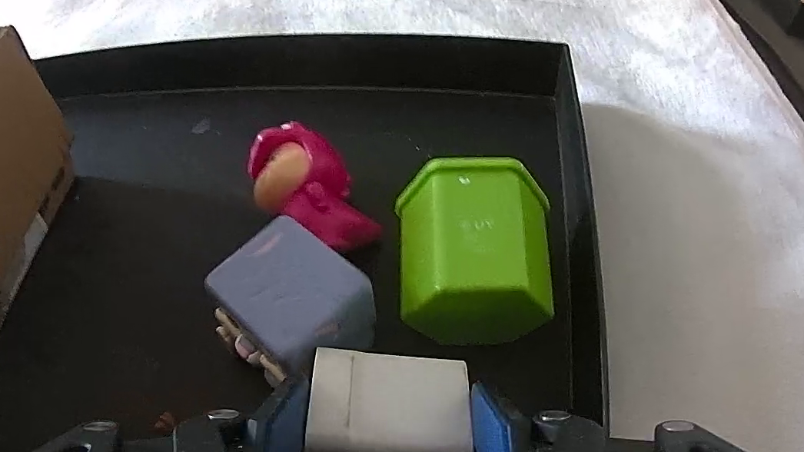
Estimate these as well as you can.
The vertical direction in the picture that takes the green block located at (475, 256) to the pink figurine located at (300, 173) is up.
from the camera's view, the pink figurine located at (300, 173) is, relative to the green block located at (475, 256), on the left.
